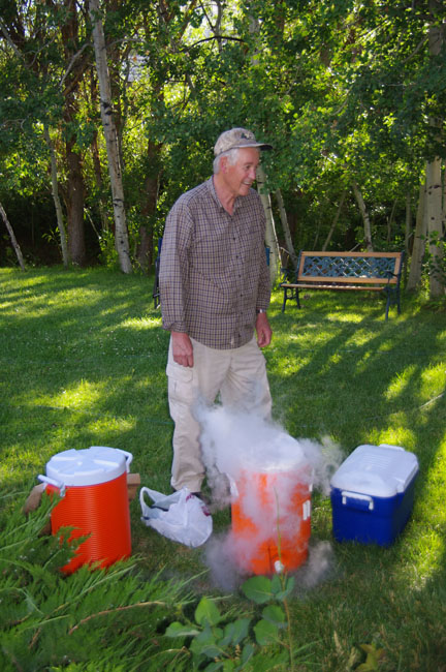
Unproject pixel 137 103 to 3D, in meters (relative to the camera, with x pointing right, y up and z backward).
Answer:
(-1.65, 4.49, -11.32)

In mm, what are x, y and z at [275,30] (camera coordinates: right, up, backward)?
(758, 4434, -8484)

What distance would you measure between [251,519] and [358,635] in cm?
57

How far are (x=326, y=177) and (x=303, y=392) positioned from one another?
29.0 feet

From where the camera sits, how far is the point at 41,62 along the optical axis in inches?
496

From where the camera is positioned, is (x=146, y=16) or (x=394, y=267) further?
(x=146, y=16)

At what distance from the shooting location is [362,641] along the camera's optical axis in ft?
6.75

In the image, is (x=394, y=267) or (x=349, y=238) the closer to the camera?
(x=394, y=267)

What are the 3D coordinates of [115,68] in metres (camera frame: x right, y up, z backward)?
(-2.45, 6.05, -13.24)

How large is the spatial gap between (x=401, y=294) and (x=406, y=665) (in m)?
7.97

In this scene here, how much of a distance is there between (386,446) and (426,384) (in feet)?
6.95

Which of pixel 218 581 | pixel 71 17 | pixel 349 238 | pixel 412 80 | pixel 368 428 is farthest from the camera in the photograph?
pixel 349 238

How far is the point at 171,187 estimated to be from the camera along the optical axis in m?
13.8

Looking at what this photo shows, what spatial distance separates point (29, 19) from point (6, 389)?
12.4 metres

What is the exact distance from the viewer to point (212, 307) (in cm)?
276

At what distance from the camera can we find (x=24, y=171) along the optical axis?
12062mm

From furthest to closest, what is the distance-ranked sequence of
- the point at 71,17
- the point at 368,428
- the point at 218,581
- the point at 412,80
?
the point at 71,17 → the point at 412,80 → the point at 368,428 → the point at 218,581

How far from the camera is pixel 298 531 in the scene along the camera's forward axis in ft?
7.83

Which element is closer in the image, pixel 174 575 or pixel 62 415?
pixel 174 575

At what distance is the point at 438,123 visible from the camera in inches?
298

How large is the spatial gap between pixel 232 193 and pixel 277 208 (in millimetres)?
12115

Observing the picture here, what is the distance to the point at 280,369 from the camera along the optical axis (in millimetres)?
5426

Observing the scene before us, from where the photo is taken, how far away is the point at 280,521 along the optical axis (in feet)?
7.61
